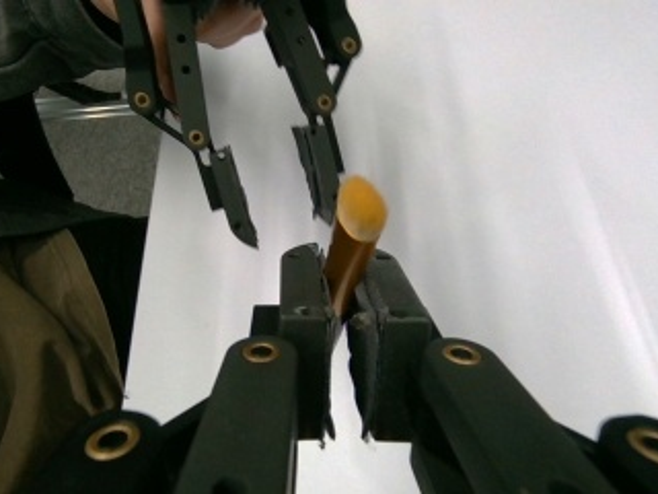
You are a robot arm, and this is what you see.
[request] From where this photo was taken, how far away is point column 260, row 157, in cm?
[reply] Around 31.8 cm
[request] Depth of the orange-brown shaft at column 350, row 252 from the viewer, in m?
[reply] Around 0.084 m
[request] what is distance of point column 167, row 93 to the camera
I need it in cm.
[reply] Around 16.6 cm
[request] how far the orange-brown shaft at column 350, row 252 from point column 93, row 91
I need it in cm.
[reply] Around 146.2 cm
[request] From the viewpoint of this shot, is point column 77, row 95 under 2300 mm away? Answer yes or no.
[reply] Yes
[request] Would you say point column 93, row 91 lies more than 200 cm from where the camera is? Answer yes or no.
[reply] No
